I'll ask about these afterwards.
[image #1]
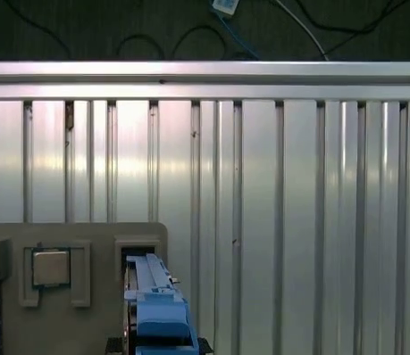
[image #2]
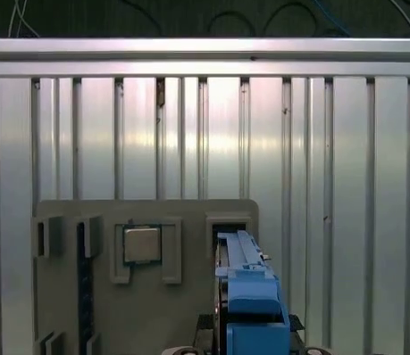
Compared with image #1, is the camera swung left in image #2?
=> yes
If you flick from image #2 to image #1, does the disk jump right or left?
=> left
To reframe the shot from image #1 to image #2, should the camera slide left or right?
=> left
